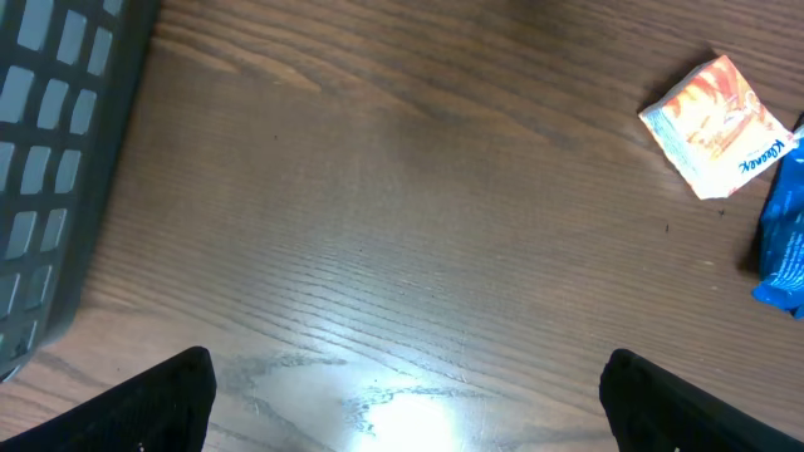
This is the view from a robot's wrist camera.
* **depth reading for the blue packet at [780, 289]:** 28 cm
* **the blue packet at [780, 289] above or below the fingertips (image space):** Above
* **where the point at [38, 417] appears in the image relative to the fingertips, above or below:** Below
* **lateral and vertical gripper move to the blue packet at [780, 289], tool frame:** 26 cm to the right / 9 cm down
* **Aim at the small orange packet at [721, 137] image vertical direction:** Up
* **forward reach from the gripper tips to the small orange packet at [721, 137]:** 18 cm
